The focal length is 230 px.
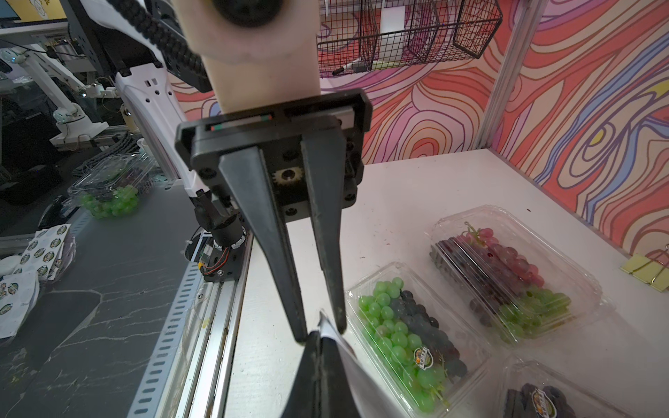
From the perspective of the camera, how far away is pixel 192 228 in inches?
22.69

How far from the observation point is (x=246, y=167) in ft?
0.365

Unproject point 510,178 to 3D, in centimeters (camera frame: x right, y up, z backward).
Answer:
(50.2, 7.5, -62.5)

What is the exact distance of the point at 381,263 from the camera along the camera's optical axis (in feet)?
1.521

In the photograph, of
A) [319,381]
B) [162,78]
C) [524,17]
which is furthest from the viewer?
[524,17]

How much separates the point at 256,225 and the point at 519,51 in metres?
0.853

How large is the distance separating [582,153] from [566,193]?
3.56 inches

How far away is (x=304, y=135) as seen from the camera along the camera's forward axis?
0.384 feet

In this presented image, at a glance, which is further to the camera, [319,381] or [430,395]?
[430,395]

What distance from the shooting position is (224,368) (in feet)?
1.152

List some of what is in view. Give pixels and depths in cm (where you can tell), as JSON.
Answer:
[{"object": "red-green grape box", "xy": [578, 275], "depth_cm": 41.4}, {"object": "green-and-dark grape box", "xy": [467, 347]}]

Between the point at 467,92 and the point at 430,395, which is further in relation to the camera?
the point at 467,92

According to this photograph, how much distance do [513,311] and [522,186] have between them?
40.2 cm

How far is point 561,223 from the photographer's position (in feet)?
1.646

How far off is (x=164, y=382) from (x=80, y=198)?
1.736ft

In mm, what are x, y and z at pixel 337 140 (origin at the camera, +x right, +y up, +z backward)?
(7, 32, -118)

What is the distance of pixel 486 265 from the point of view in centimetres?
37.9

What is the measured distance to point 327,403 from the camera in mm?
61
